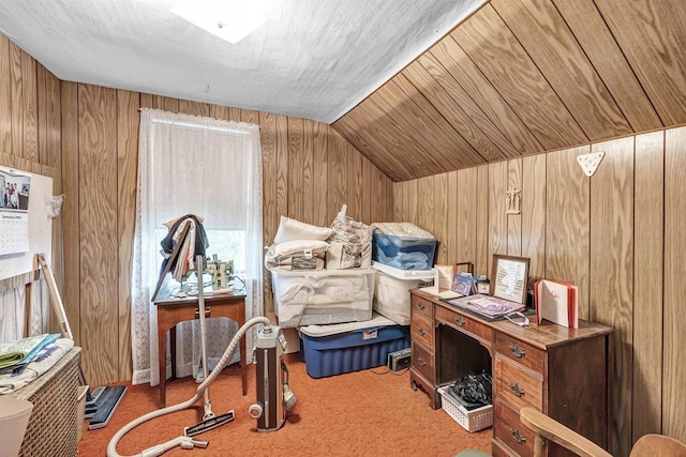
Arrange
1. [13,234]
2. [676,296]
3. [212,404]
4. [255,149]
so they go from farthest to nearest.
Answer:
[255,149] > [212,404] > [13,234] > [676,296]

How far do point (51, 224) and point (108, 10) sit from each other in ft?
4.82

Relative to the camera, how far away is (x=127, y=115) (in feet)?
7.75

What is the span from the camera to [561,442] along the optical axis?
934 mm

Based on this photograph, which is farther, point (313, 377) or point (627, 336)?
point (313, 377)

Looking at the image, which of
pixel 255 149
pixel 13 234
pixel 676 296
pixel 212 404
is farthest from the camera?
pixel 255 149

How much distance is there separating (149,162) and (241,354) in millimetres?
1669

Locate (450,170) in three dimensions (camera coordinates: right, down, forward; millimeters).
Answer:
(932, -501, 2596)

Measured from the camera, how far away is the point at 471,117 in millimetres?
1967

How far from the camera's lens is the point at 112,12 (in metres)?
1.47

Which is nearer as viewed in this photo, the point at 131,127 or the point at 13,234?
the point at 13,234

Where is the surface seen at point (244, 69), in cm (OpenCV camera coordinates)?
(-65, -106, 200)

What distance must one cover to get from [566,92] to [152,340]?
316 centimetres

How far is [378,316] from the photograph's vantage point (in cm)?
278

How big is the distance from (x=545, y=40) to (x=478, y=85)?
1.34 feet

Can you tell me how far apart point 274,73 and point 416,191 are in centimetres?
170

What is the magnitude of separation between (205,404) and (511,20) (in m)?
2.71

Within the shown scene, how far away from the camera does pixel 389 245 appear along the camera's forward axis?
2664mm

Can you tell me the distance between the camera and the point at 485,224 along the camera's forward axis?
229 centimetres

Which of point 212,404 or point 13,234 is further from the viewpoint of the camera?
point 212,404

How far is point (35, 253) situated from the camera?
183cm

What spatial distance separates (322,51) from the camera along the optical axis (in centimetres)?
180

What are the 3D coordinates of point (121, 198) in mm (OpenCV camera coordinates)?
(-1745, -237, 2365)
